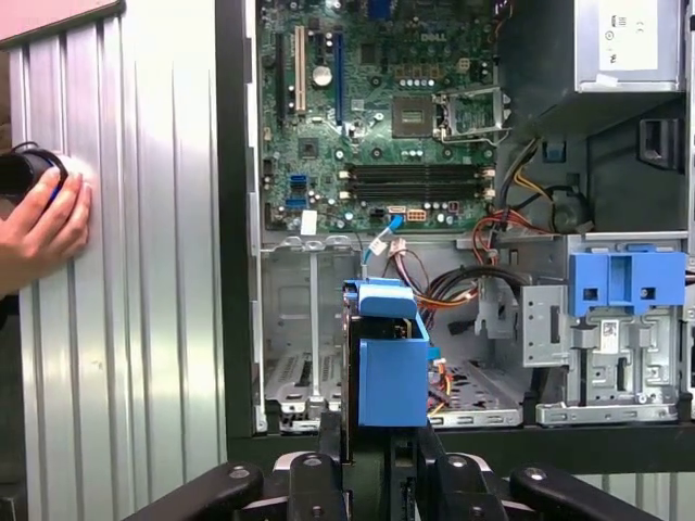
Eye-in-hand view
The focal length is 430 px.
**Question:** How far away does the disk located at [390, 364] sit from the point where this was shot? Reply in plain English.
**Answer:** The disk located at [390, 364] appears at a camera distance of 4.9 inches.

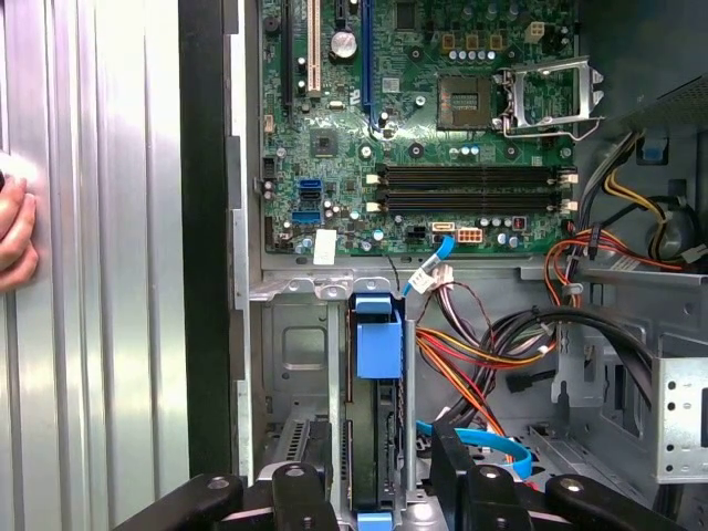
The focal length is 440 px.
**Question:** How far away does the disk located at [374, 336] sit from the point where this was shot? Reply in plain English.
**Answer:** The disk located at [374, 336] appears at a camera distance of 8.1 inches.

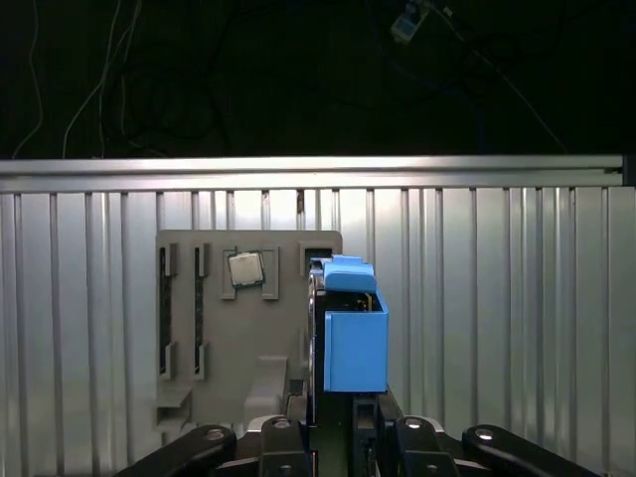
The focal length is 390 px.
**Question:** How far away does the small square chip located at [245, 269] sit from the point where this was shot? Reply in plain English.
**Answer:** The small square chip located at [245, 269] appears at a camera distance of 16.8 inches.

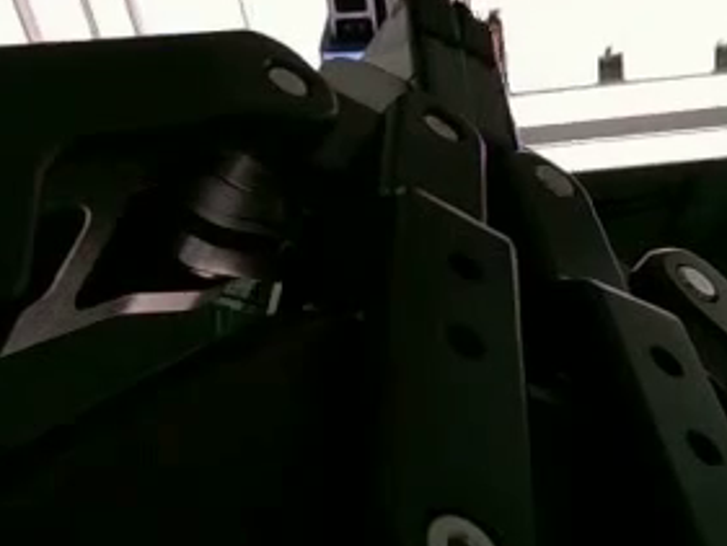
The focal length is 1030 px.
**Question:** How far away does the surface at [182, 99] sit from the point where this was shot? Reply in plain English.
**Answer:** The surface at [182, 99] appears at a camera distance of 3.9 inches.

